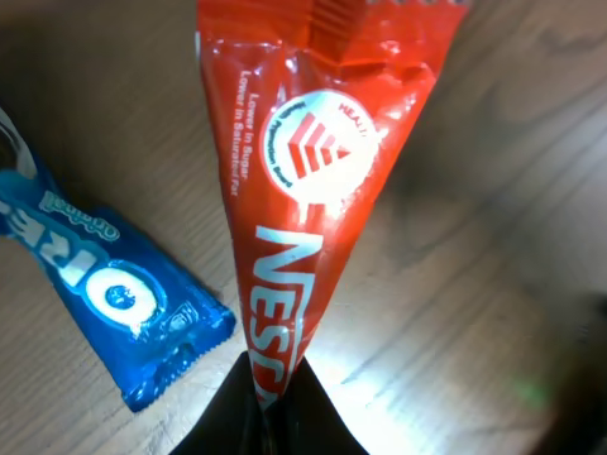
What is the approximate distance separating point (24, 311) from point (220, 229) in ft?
0.324

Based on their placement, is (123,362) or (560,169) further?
(560,169)

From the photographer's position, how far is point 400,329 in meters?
0.248

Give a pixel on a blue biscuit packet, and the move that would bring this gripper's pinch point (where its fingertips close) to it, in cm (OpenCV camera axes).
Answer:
[49, 253], offset (-8.9, -2.4, 5.6)

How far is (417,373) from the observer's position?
252 millimetres

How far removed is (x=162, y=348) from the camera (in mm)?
181

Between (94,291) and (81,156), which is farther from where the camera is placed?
(81,156)

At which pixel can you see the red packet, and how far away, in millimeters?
(301, 190), 57 millimeters

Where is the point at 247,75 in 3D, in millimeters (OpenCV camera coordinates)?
(-8, -20, 55)

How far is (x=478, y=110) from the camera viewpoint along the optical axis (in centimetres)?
26.7

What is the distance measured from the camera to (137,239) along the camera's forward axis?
0.571ft

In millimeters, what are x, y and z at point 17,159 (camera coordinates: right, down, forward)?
(-113, -27, 151)

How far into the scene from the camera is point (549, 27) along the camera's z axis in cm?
28.8

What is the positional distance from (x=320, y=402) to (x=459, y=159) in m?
0.226

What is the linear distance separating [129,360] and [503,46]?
0.288 m

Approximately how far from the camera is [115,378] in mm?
176

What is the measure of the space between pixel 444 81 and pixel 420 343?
0.159m

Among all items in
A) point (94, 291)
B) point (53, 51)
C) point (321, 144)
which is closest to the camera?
point (321, 144)

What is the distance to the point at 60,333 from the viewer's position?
18.3 cm
